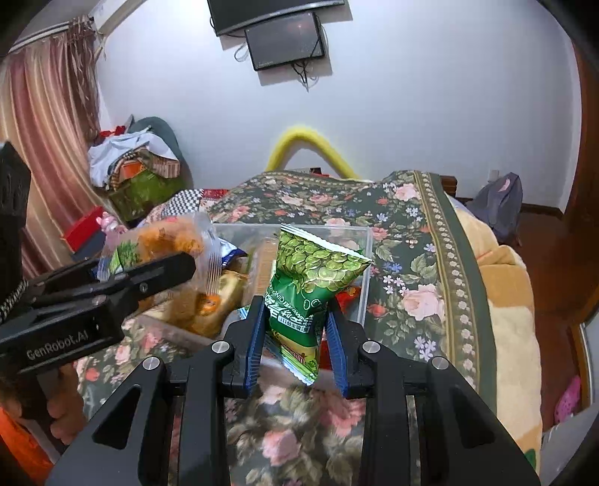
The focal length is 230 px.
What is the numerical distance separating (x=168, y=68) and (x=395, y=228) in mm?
1693

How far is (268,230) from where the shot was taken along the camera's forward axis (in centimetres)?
27.0

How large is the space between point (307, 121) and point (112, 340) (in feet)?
4.407

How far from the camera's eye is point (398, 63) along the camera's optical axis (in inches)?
31.68

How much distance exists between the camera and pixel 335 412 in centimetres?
16.0

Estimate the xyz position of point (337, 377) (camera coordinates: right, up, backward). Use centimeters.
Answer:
(1.6, -4.8, -7.4)

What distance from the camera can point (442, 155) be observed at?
3.506ft

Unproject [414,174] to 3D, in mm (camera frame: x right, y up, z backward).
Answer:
(273, 165, -451)

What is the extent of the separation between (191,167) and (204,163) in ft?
0.430

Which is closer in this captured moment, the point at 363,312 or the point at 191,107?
the point at 363,312

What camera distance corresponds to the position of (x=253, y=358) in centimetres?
7.8

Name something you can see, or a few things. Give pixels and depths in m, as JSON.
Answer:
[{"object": "green pea packet", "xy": [311, 277], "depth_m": 0.102}, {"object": "red packet", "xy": [348, 295], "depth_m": 0.229}]

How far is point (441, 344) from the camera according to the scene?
0.590 feet

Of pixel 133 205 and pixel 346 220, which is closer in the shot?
pixel 346 220

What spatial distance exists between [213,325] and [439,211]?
39.2 cm

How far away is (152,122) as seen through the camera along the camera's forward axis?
1.261 meters

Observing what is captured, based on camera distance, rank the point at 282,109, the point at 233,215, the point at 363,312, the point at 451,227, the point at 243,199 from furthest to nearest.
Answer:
the point at 282,109
the point at 243,199
the point at 233,215
the point at 451,227
the point at 363,312

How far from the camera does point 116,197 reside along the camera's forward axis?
1.251m
